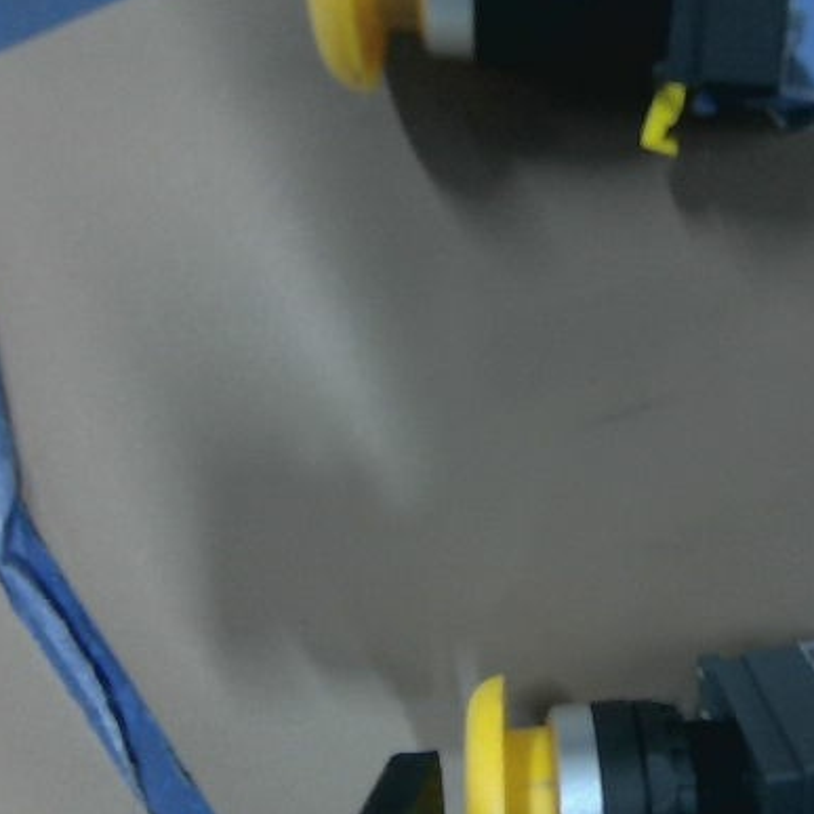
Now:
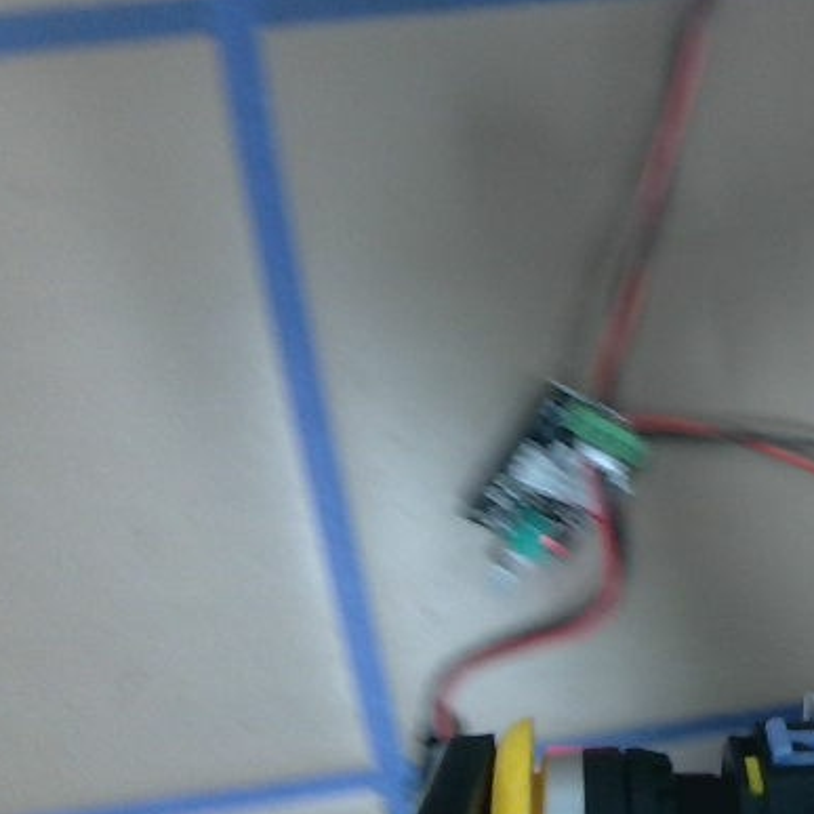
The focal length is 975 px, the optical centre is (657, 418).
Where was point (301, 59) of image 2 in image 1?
out of view
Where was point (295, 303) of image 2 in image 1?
out of view
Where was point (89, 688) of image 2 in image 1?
out of view
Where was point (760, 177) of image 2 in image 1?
out of view
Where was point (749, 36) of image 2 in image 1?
out of view
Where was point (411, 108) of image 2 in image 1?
out of view
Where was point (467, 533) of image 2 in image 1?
out of view
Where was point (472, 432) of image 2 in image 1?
out of view
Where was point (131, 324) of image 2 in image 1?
out of view
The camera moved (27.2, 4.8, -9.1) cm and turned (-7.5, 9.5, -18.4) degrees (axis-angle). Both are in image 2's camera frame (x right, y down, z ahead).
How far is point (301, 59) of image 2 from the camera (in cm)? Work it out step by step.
In image 1: out of view, so can't triangulate
Depth ~ 25.7 cm
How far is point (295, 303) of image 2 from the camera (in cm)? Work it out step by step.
In image 1: out of view, so can't triangulate
Depth ~ 28.1 cm
